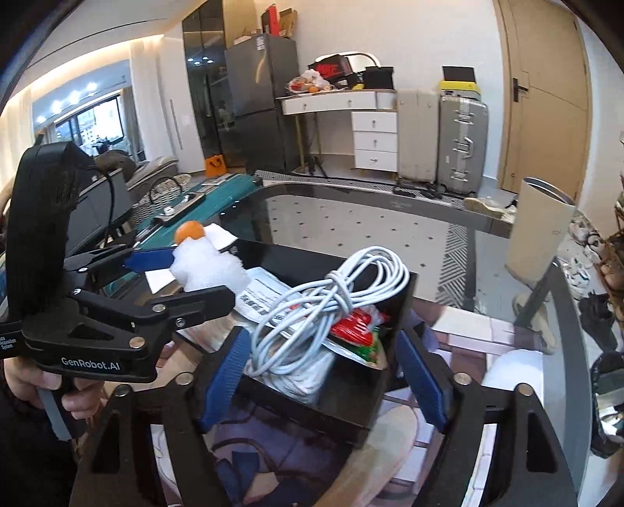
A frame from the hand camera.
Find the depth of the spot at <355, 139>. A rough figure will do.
1.6 meters.
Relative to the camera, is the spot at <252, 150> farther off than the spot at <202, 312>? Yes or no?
Yes.
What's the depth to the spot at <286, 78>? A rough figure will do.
1.7 meters.
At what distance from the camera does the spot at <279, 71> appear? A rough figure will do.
1.6 meters.
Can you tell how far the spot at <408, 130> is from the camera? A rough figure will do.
1.4 meters.
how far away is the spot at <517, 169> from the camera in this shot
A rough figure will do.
1.4 meters.
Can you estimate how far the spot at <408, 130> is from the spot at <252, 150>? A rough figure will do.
1.5 meters.
